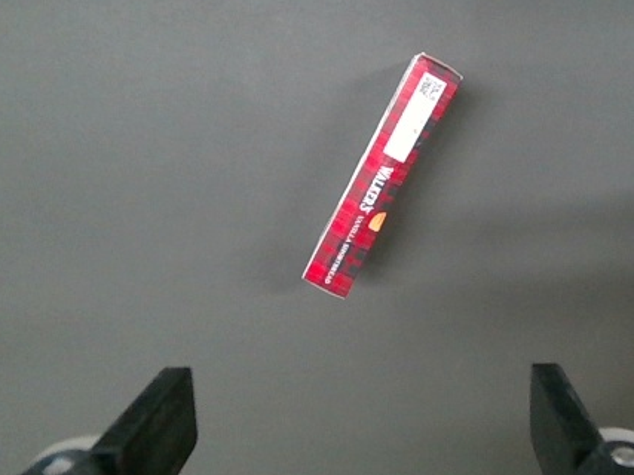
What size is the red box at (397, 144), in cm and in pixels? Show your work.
Actual size ≈ 21.3 cm
Opposite edges: (323, 288), (440, 62)
Apparent size = √((440 - 323)² + (288 - 62)²) = 254 px
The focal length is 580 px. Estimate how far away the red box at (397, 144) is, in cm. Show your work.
Distance from the camera = focal length × actual size / apparent size = 580 × 21.3 / 254 = 48.6 cm
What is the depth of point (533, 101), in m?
0.55
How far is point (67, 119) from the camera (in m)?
0.54
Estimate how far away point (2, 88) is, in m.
0.54
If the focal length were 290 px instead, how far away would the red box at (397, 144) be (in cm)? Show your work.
Distance from the camera = focal length × actual size / apparent size = 290 × 21.3 / 254 = 24.3 cm
